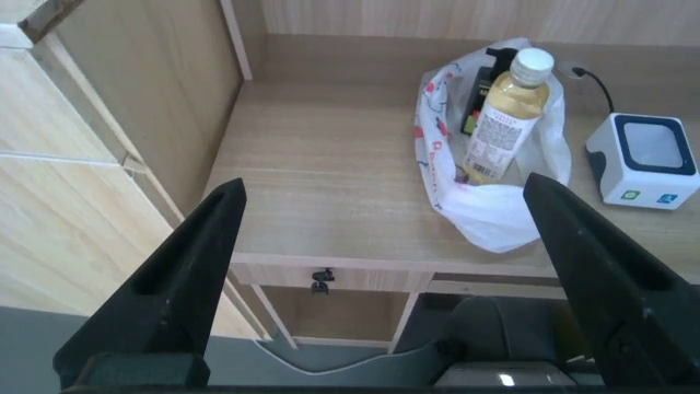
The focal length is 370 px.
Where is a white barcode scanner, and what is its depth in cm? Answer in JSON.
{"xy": [645, 159], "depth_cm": 44.1}
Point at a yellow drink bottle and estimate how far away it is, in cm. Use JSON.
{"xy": [505, 115], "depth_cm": 40.4}
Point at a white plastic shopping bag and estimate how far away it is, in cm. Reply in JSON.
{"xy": [493, 208], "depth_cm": 38.6}
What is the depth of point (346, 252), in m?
0.434
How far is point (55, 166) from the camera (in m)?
0.389
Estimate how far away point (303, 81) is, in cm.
61.2
